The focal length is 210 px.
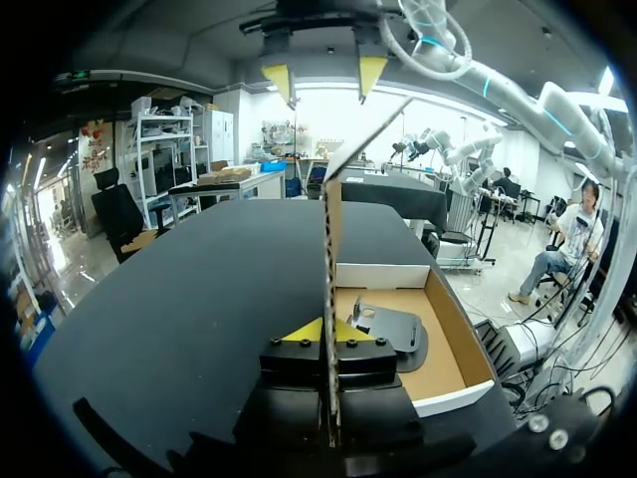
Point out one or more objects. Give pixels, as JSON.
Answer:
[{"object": "lid", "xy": [328, 229]}]

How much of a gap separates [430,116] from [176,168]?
500.8cm

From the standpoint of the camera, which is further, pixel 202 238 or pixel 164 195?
pixel 164 195

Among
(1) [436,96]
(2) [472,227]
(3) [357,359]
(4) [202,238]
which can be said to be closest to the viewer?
(3) [357,359]

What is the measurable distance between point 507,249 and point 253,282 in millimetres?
3290

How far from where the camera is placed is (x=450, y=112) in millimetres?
3428

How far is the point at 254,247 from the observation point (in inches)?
16.58

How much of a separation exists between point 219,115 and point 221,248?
3.954m

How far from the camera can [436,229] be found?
4.128 ft

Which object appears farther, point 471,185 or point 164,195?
point 164,195

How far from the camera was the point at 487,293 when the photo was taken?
4.593 ft

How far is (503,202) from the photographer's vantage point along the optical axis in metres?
1.437

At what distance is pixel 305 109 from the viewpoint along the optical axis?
3943 mm

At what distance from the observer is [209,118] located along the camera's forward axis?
275.2 centimetres

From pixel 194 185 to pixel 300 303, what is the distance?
1.537m

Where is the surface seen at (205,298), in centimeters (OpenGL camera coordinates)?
(-18.2, -7.8, -26.8)

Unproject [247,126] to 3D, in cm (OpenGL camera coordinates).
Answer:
(-180.3, 267.2, -391.4)

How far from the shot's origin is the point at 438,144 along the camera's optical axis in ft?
3.885
